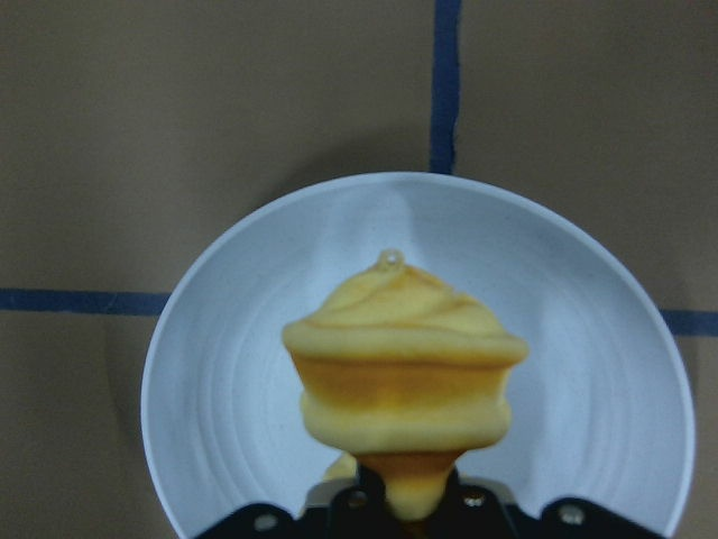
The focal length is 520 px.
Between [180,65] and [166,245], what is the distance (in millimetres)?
70

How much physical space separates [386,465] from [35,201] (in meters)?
0.189

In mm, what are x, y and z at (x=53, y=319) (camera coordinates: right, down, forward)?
(-137, 23, 227)

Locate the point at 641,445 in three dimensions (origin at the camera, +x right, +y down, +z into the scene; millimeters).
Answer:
(100, 65, 188)

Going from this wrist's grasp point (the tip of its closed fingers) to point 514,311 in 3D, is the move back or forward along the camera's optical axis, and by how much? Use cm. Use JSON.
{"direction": "forward", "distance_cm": 3.7}

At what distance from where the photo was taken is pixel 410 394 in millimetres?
109

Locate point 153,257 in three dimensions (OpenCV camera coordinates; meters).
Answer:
(-0.088, -0.003, 0.215)

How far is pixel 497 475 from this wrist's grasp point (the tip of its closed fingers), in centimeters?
7.3

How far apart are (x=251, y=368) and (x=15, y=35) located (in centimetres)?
16.2

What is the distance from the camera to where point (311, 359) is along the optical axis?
0.110m

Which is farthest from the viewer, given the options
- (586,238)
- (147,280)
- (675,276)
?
(147,280)

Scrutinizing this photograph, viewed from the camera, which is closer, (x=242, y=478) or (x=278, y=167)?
(x=278, y=167)

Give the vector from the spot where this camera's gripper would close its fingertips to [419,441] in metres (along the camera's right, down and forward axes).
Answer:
(0.000, -0.023, -0.050)

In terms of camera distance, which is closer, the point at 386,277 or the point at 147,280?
the point at 386,277

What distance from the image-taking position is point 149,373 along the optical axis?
19.5 cm

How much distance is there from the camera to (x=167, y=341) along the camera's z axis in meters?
0.195

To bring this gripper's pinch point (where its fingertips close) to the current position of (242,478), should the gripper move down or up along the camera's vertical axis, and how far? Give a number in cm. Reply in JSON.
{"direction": "down", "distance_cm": 3.2}

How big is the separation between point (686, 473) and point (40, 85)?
0.280m

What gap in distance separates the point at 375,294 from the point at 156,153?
13.2 cm

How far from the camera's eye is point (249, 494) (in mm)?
225

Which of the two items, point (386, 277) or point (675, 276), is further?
point (675, 276)

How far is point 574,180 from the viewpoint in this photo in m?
0.186

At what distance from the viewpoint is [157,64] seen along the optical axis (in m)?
0.197

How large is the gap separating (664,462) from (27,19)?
0.950 ft

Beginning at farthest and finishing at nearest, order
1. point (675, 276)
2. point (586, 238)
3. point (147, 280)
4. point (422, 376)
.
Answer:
point (147, 280) → point (675, 276) → point (586, 238) → point (422, 376)

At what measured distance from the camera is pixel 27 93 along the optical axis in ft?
0.676

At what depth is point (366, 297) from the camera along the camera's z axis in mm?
117
